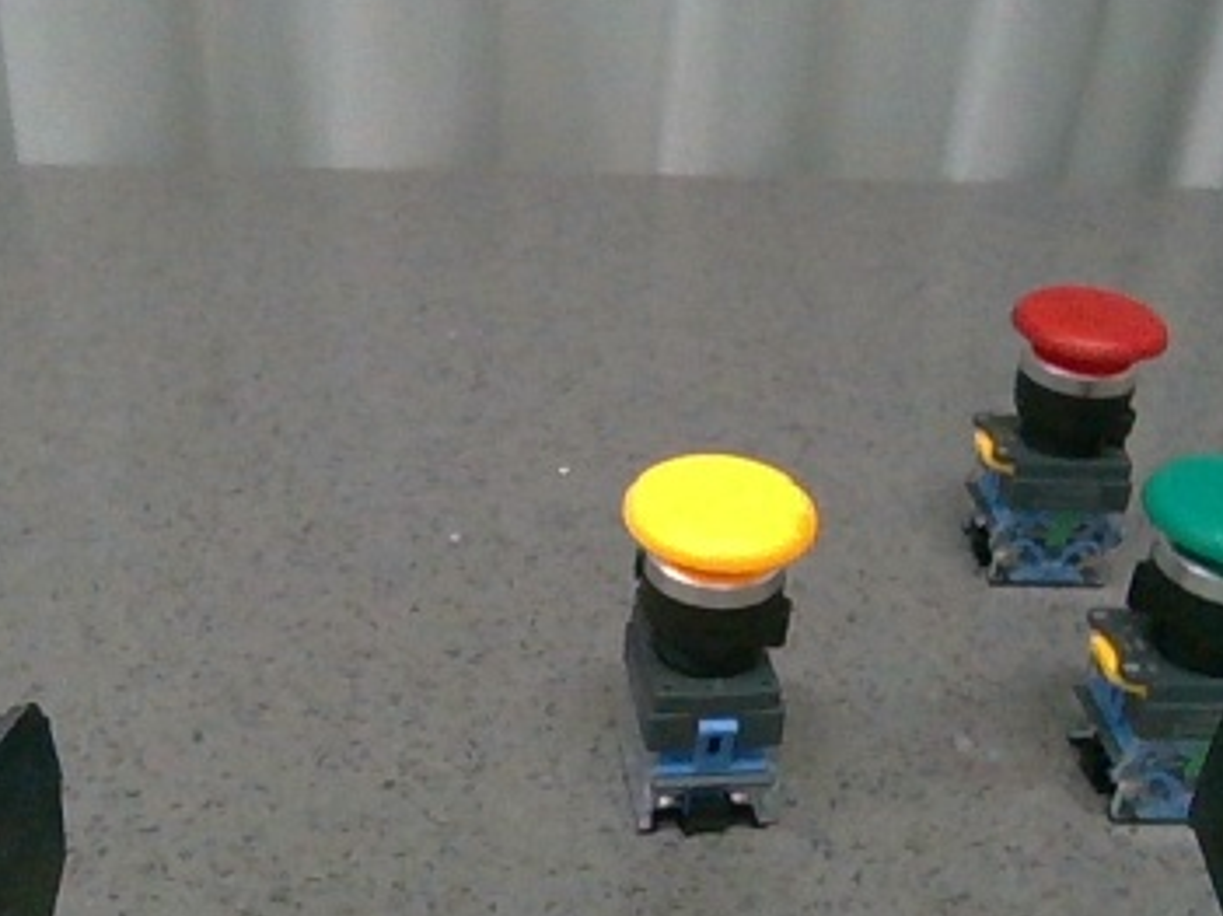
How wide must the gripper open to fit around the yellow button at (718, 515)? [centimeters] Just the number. 3.7
